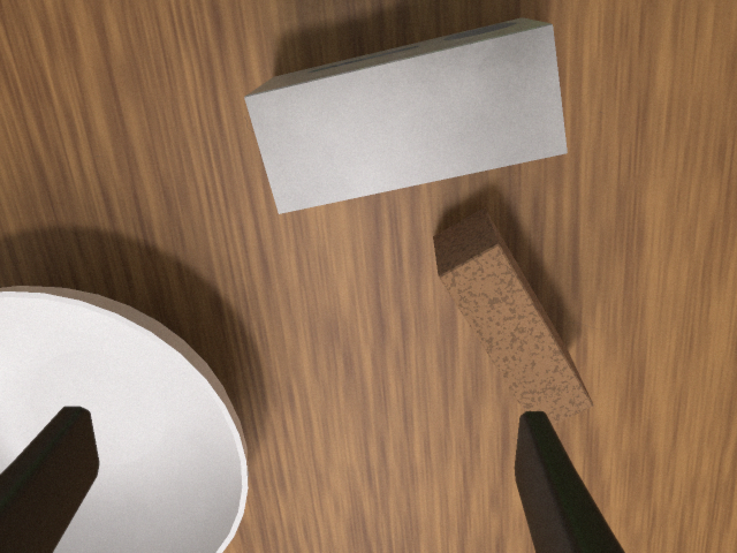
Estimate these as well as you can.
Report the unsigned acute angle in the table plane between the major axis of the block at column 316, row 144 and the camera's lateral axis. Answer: 13 deg
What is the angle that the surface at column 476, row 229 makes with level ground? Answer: 90 deg
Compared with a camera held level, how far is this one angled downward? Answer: 67 deg
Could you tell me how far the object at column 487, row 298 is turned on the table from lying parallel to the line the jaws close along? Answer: 58 deg
